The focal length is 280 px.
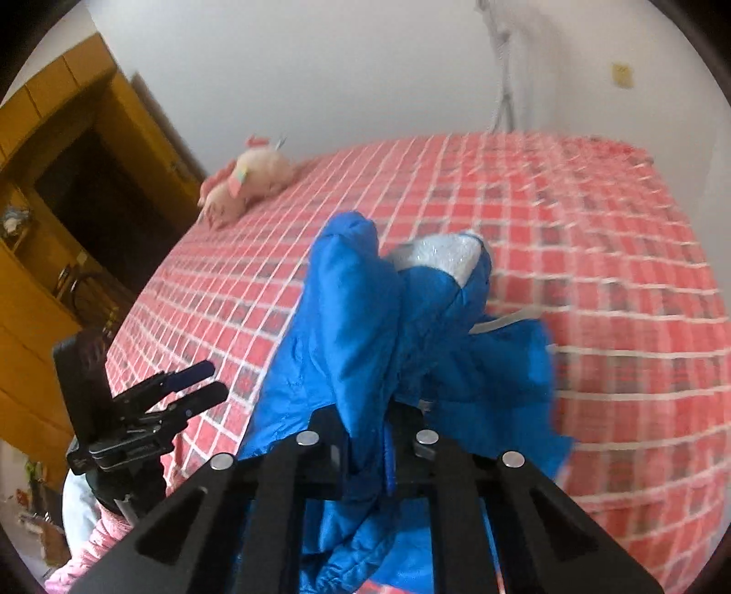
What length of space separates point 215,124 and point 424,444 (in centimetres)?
178.2

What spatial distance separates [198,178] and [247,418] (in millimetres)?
1941

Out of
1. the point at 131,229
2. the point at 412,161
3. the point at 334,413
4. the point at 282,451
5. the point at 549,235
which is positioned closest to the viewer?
the point at 282,451

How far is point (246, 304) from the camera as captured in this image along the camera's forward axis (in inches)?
18.50

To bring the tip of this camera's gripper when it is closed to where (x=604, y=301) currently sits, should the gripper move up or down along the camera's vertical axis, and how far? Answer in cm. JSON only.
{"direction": "up", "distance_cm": 4.9}

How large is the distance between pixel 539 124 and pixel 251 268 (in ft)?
3.479

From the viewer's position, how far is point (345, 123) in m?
1.003

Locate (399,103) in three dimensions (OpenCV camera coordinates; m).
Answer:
(0.128, -0.790, 0.846)

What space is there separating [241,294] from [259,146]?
1.581ft

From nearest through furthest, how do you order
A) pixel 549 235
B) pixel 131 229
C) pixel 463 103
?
pixel 549 235
pixel 463 103
pixel 131 229

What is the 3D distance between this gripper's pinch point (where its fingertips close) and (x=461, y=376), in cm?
12.9

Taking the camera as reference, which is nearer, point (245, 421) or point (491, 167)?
point (245, 421)

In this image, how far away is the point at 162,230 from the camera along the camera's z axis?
2.053m

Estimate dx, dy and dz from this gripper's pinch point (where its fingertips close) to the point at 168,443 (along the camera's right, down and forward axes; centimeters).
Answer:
(-13.3, 5.2, 1.0)

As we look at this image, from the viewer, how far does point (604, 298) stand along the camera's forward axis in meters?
0.249

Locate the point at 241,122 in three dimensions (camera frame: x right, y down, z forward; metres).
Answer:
(-0.652, -0.993, 1.126)

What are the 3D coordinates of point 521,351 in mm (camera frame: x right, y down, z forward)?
(148, 37, 236)

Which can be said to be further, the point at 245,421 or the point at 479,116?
the point at 479,116

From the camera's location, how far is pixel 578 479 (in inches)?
6.65

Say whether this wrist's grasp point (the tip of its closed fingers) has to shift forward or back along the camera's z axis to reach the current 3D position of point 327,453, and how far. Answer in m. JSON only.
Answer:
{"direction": "back", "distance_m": 0.054}

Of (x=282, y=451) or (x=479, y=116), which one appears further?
(x=479, y=116)

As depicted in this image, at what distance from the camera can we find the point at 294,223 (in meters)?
0.572

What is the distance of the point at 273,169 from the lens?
2.235 ft

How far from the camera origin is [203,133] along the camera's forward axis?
49.18 inches

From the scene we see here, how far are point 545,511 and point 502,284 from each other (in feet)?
1.015

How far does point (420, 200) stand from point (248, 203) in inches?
21.97

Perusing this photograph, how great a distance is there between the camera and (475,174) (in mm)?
462
